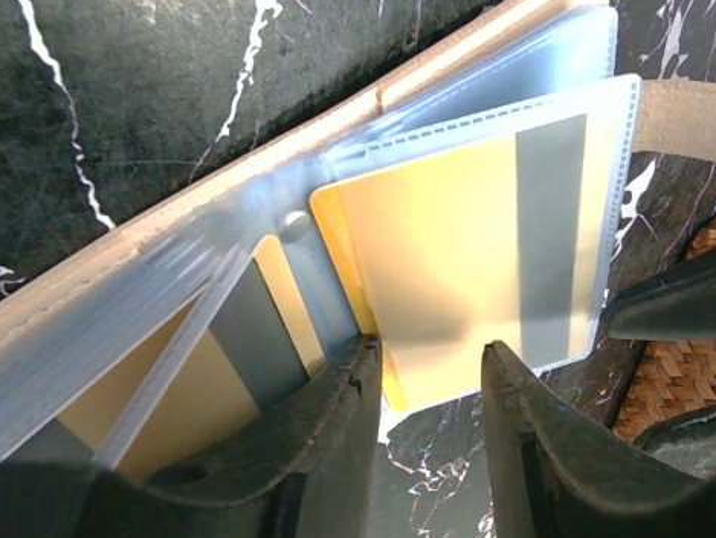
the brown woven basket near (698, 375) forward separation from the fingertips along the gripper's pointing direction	0.076 m.
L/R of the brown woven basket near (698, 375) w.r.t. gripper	Right.
